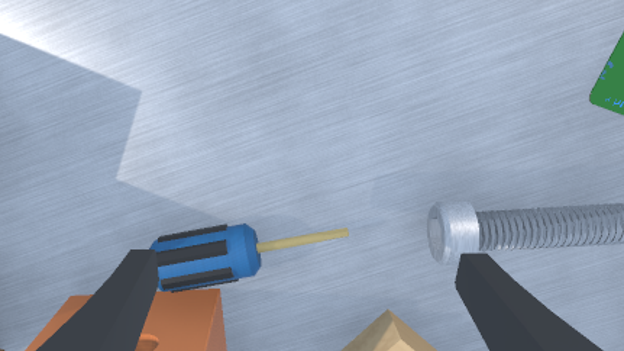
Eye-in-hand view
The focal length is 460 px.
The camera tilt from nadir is 16°.
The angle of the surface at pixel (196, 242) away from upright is 23°.
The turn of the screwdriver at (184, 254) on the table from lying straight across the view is 10°.
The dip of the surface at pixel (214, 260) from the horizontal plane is 6°.
